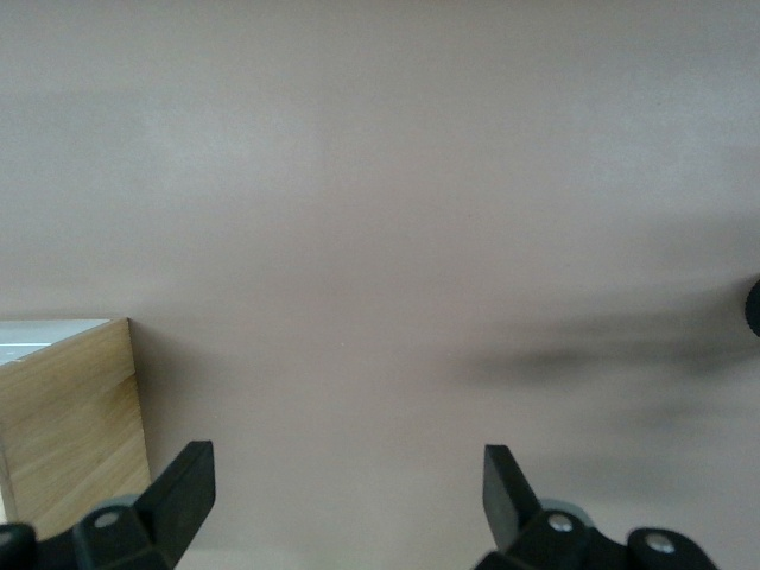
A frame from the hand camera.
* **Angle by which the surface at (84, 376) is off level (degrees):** 89
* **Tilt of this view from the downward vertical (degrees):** 11
